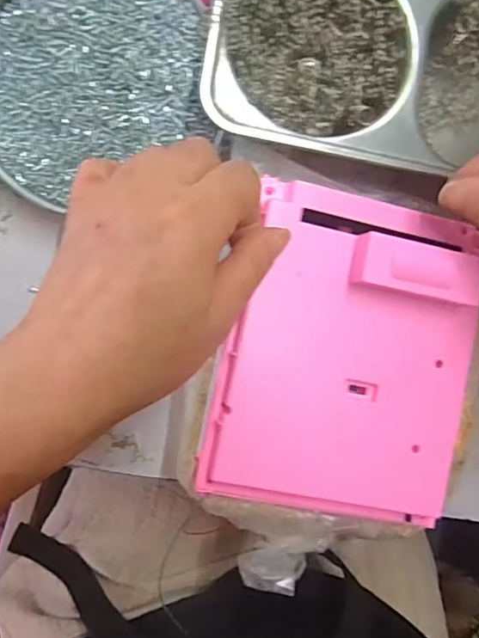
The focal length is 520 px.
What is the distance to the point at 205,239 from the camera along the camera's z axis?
19.4 cm

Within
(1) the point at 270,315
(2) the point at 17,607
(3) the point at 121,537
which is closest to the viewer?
(1) the point at 270,315

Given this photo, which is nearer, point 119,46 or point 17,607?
point 119,46

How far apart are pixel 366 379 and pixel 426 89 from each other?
0.593ft

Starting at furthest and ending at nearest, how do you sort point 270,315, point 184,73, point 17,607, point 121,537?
point 17,607
point 121,537
point 184,73
point 270,315

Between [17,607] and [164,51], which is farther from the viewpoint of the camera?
[17,607]

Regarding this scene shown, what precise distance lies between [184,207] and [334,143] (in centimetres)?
11.9

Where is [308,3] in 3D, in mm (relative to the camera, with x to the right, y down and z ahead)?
(34, -157, 257)

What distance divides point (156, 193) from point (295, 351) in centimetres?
10.5

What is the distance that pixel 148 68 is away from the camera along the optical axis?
0.910 feet

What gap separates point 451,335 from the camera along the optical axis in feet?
0.871

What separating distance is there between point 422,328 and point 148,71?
19.8cm

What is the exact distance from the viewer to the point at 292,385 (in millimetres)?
256

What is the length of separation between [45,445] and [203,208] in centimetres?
10.4

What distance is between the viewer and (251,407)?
0.252m

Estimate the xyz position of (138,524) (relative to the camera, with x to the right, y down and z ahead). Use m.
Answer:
(-0.070, 0.144, 0.359)

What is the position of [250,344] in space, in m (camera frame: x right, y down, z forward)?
(0.005, 0.012, 0.250)

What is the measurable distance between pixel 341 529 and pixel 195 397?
109 mm

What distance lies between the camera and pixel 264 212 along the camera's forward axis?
0.250m

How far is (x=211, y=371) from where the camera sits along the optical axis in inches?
10.34

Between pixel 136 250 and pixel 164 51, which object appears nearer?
pixel 136 250

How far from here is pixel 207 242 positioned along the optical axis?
0.638ft

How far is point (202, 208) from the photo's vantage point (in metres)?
0.194
